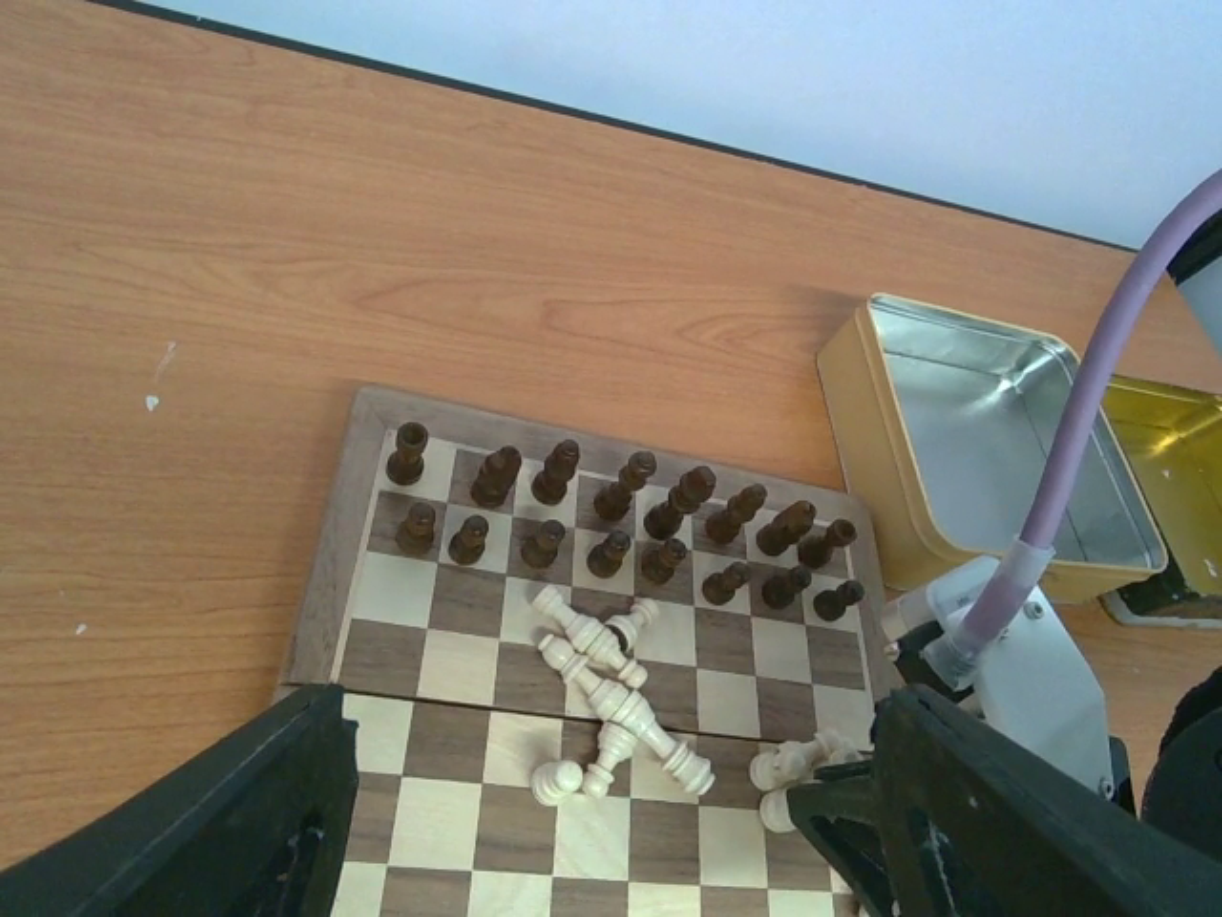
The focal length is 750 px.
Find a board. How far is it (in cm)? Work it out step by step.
Pixel: (426, 639)
Edges: (293, 635), (774, 741)
Size in pixels = sqrt((774 - 293)^2 + (741 - 635)^2) = 493 px
True size: about 21.2 cm
Depth = focal length * true size / size in pixels = 750 * 21.2 / 493 = 32.3 cm
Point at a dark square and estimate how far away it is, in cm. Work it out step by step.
Pixel: (384, 654)
Edges: (345, 653), (420, 664)
Size in pixels = sqrt((420 - 345)^2 + (664 - 653)^2) = 76 px
True size: about 3.0 cm
Depth = focal length * true size / size in pixels = 750 * 3.0 / 76 = 29.6 cm
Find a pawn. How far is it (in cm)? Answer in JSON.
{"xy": [778, 593], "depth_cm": 36.5}
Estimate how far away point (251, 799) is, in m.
0.065
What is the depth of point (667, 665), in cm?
33.8
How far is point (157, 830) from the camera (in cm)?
5.9
